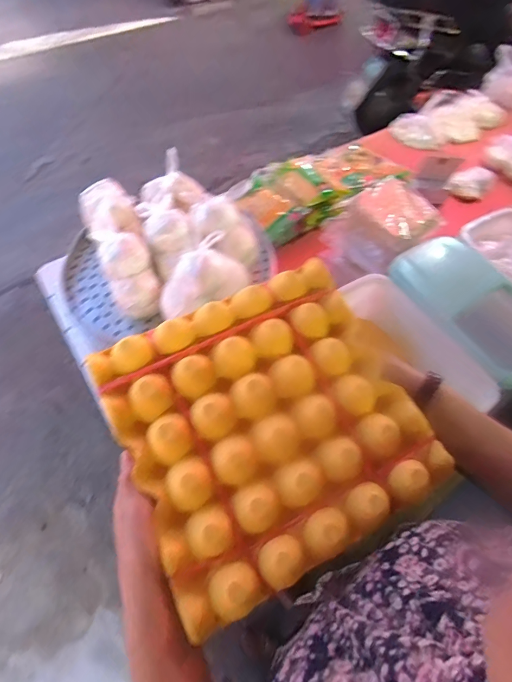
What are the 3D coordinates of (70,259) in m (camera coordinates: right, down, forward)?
(-0.519, -0.229, 1.048)

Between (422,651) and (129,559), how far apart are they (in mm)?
231

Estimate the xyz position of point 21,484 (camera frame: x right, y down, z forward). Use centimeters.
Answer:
(-91.5, 56.1, 146.1)

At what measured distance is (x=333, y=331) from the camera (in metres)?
0.451

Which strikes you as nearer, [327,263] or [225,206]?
[225,206]

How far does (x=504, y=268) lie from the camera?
880 mm

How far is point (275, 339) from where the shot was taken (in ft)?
1.411

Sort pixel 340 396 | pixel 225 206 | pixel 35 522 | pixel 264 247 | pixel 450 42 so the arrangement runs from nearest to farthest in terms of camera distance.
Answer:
pixel 340 396 → pixel 225 206 → pixel 264 247 → pixel 35 522 → pixel 450 42

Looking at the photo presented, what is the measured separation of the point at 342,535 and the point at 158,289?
2.207 feet

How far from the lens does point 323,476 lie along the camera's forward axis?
0.373 meters

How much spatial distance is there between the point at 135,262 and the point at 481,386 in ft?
2.543

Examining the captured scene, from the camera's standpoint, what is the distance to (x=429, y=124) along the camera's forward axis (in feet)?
5.272

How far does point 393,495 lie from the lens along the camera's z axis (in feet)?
1.249

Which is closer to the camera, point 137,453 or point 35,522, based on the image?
point 137,453

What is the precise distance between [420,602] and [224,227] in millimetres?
804

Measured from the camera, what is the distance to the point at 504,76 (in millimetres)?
1692

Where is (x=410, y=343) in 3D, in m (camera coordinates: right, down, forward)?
(0.353, 0.007, 0.851)

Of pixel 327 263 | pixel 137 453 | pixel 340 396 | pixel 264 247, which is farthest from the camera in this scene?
pixel 327 263

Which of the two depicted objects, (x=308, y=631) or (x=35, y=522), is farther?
(x=35, y=522)

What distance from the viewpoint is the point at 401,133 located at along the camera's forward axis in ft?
5.132

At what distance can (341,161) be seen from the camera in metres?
1.323

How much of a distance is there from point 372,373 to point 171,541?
0.879 ft

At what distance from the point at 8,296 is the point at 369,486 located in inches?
87.85
